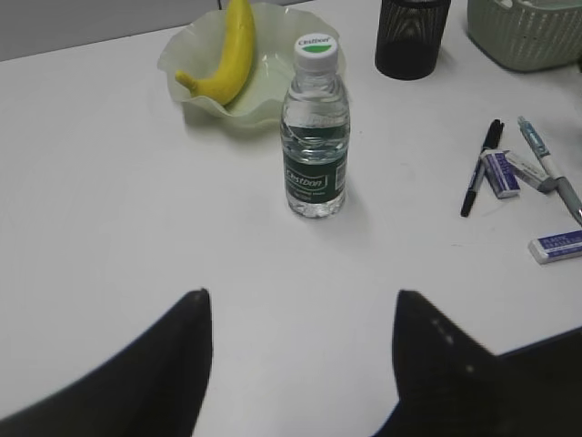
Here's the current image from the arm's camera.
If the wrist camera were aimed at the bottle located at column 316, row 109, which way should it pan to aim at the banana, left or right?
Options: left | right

left

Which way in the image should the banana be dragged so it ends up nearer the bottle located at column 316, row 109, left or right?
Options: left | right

right

